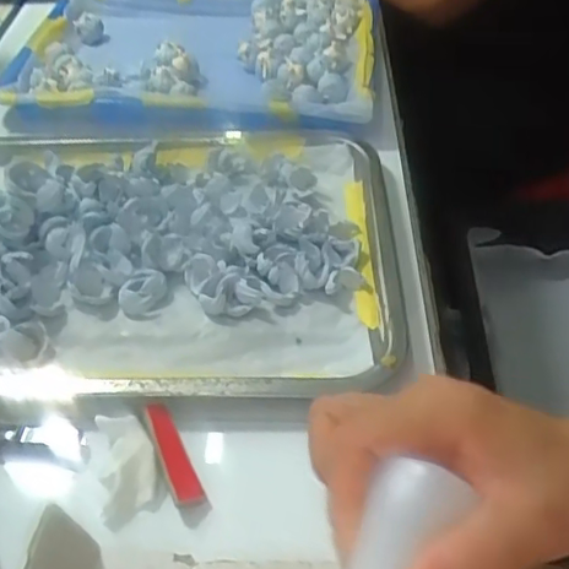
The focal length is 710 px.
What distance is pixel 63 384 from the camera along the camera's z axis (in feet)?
1.36

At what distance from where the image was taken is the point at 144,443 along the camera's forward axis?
0.37m

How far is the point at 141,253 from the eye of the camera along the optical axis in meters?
0.48

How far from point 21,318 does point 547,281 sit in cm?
60.0

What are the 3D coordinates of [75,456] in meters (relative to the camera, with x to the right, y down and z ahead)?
(-0.112, 0.092, 0.378)

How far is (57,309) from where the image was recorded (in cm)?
44.6

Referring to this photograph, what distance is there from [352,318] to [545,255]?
1.484 ft

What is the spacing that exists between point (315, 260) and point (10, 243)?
0.657ft

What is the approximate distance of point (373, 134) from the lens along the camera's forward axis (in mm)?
576

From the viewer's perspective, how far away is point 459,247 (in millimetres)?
786

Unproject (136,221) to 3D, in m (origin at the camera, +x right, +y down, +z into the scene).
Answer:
(-0.105, -0.045, 0.503)

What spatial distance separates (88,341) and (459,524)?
0.28m

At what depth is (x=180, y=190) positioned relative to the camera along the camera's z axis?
526mm

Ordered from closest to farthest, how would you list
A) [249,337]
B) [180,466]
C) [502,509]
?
1. [502,509]
2. [180,466]
3. [249,337]

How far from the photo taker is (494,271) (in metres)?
0.80

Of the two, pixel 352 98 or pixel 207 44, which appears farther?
pixel 207 44

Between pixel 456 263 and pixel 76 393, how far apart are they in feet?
1.62

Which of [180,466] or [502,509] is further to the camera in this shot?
[180,466]

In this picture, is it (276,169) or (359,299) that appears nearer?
(359,299)

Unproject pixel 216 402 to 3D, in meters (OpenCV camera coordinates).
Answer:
(-0.038, 0.065, 0.392)

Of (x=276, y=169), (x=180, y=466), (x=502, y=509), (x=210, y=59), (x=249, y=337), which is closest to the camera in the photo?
(x=502, y=509)

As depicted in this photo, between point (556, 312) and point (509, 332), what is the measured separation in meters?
0.06

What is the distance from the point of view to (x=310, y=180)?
0.55 meters
